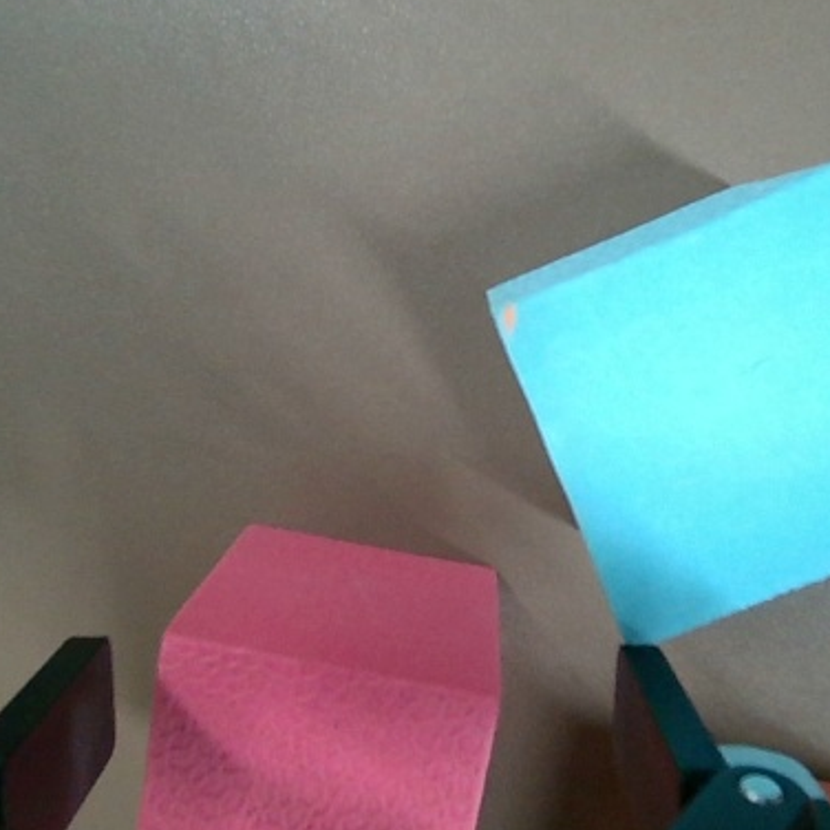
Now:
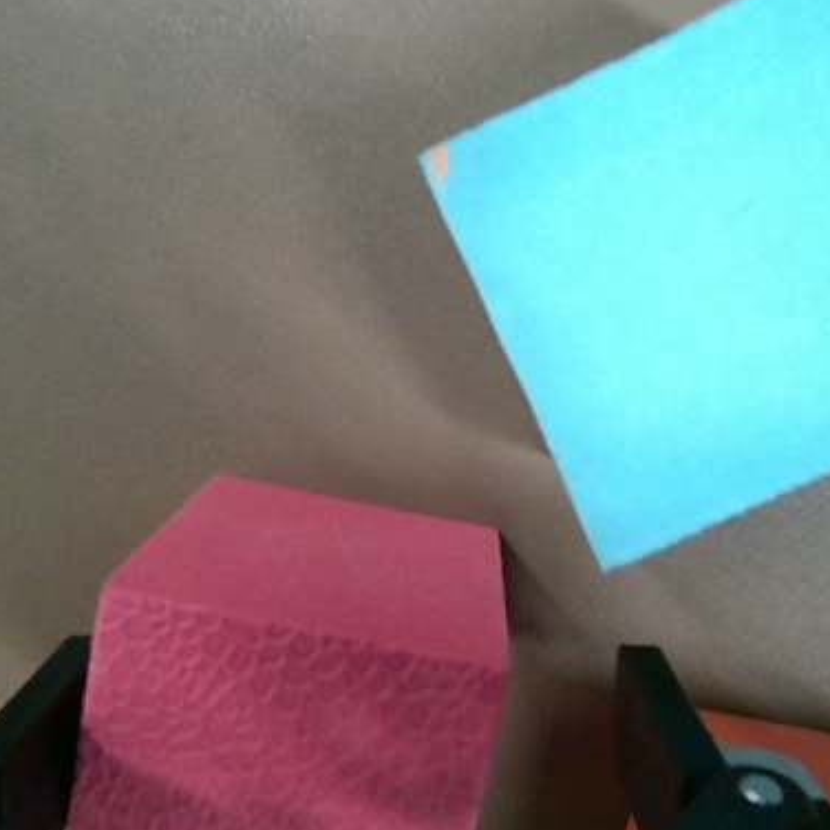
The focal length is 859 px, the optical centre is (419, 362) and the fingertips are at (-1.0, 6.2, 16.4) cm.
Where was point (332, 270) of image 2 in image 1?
[394, 358]
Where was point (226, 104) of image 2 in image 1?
[307, 211]
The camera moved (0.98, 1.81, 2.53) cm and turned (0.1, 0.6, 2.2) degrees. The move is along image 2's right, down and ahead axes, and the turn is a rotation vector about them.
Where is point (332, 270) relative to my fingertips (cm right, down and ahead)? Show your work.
Same point in image 1: (394, 358)
Lens distortion: small
With the camera's turn undone = (394, 358) rotated by (-0.1, -0.6, -2.2) degrees = (385, 361)
Parallax in y = 361 - 270 = 91 px
Pixels from centre = 361 - 362 = -1 px
Depth = (focal length · move down - pixels from centre · move ahead) / parallax = (859 · 1.81 - (-1) · 2.53) / 91 = (1554.79 - (-2.53)) / 91 = 1557.32 / 91 = 17.1 cm
Right of the camera = (x - centre x) · depth / focal length = (332 - 419) · 17.1 / 859 = -1.7 cm
Down from the camera = (y - centre y) · depth / focal length = (270 - 362) · 17.1 / 859 = -1.8 cm
Offset = (right, down, depth) - fingertips = (-1.7, -1.8, 17.1) - (-1.0, 6.2, 16.4) = (-0.7, -8.0, 0.7) cm
Between the fingers? no
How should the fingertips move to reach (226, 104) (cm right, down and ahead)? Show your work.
Same point in image 1: (307, 211)
Lens distortion: small
With the camera's turn undone = (307, 211) rotated by (-0.1, -0.6, -2.2) degrees = (292, 217)
Parallax in y = 217 - 104 = 113 px
Pixels from centre = 217 - 362 = -145 px
Depth = (focal length · move down - pixels from centre · move ahead) / parallax = (859 · 1.81 - (-145) · 2.53) / 113 = (1554.79 - (-366.85)) / 113 = 1921.64 / 113 = 17.0 cm
Right of the camera = (x - centre x) · depth / focal length = (226 - 419) · 17.0 / 859 = -3.8 cm
Down from the camera = (y - centre y) · depth / focal length = (104 - 362) · 17.0 / 859 = -5.1 cm
Offset = (right, down, depth) - fingertips = (-3.8, -5.1, 17.0) - (-1.0, 6.2, 16.4) = (-2.8, -11.3, 0.6) cm
Between the fingers? no
